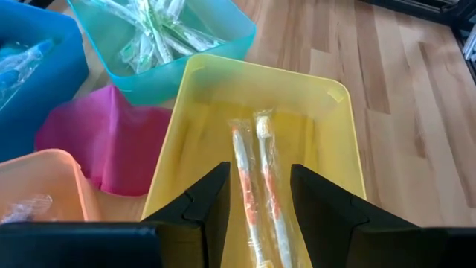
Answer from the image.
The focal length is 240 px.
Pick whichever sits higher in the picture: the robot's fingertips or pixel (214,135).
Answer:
Pixel (214,135)
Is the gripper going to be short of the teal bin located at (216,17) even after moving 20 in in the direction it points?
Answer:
Nope
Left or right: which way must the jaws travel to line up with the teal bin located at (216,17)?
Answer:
Left
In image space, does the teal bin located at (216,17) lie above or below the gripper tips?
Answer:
Above
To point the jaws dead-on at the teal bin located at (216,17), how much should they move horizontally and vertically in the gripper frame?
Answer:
Left: 1.8 in; up: 3.9 in
